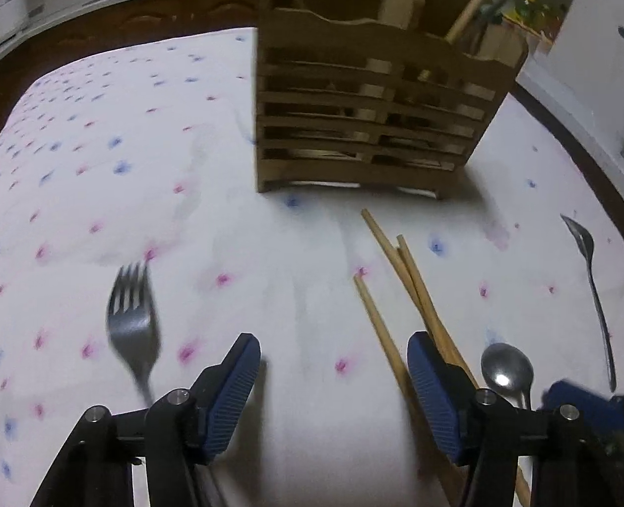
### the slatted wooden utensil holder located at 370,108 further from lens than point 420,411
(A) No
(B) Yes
(B)

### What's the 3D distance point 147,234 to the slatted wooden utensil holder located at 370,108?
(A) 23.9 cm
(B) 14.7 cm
(B)

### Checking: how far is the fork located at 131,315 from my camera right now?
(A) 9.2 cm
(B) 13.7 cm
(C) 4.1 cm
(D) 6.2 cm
(B)

